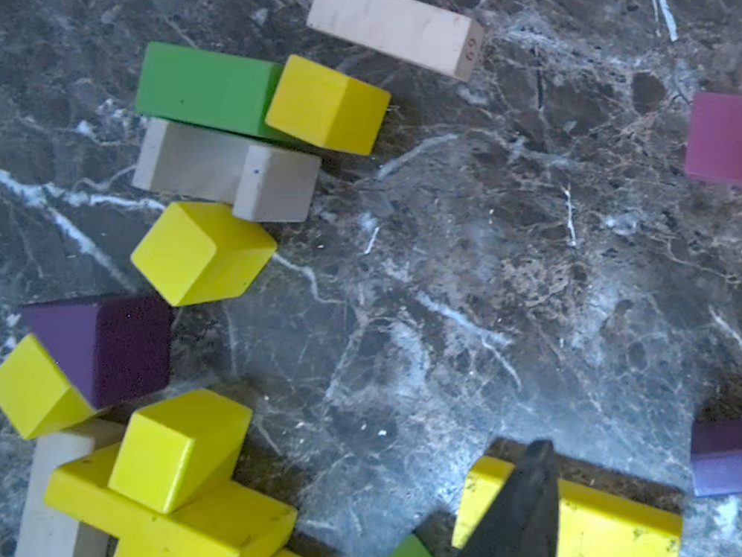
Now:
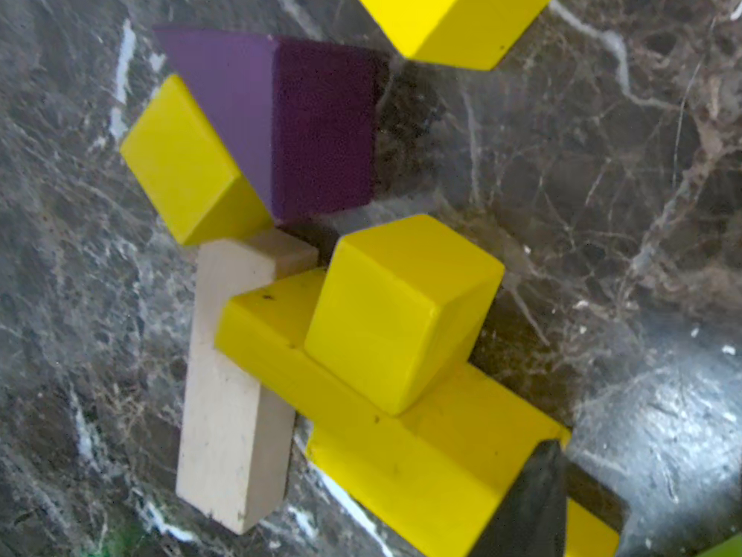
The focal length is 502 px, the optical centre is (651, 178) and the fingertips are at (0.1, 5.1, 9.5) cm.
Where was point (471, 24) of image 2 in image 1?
[218, 280]
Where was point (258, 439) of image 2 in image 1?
out of view
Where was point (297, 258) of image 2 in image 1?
[110, 434]
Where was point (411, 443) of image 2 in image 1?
[177, 529]
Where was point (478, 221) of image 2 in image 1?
[236, 386]
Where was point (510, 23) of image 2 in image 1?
[247, 271]
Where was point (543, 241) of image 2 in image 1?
[275, 390]
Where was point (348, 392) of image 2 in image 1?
[137, 508]
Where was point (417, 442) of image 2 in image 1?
[181, 528]
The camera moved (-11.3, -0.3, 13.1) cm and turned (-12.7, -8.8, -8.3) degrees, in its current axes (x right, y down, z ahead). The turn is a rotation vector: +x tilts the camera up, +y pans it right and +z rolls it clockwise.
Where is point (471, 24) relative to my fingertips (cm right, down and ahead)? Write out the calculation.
Same point in image 1: (218, 280)
Lens distortion: small
Corrected for the turn = (218, 280) rotated by (12.7, 8.8, 8.3) degrees = (338, 112)
Parallax in x = 338 − 471 = -133 px
Pixels from centre = 338 − 651 = -313 px
Depth = (focal length × move right − pixels from centre × move ahead) / parallax = (502 × (-11.3) − (-313) × 13.1) / (-133) = (-5672.6 − (-4100.3)) / (-133) = -1572.3 / (-133) = 11.8 cm
Right of the camera ≈ -4.2 cm
Down from the camera ≈ -3.4 cm
Offset = (right, down, depth) − fingertips = (-4.2, -3.4, 11.8) − (0.1, 5.1, 9.5) = (-4.3, -8.5, 2.3) cm
Would the fingertips close on that exact spot? no
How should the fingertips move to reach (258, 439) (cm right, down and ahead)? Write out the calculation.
Same point in image 1: out of view, so can't triangulate
Depth ≈ 15.4 cm
Right of the camera ≈ -12.1 cm
Down from the camera ≈ 7.5 cm
Offset = (right, down, depth) − fingertips = (-12.1, 7.5, 15.4) − (0.1, 5.1, 9.5) = (-12.2, 2.4, 5.9) cm
Would the fingertips close on that exact spot? no
